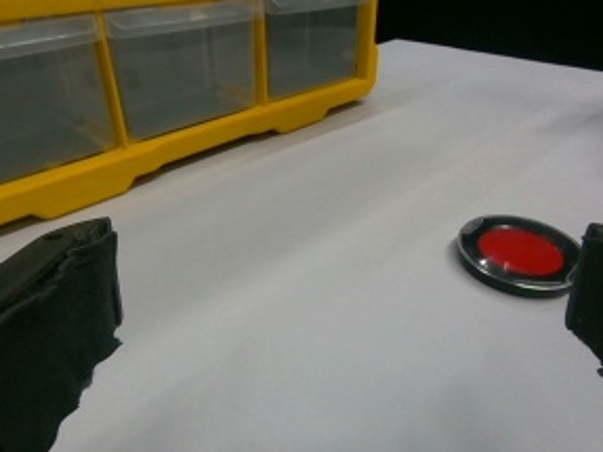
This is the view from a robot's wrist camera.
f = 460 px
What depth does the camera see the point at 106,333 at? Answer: Approximately 8.4 cm
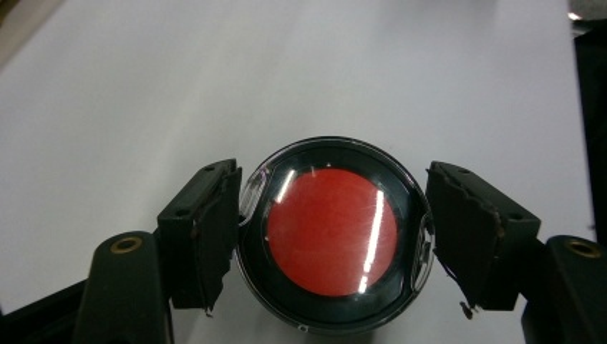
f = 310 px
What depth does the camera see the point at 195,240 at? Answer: Approximately 6.6 cm
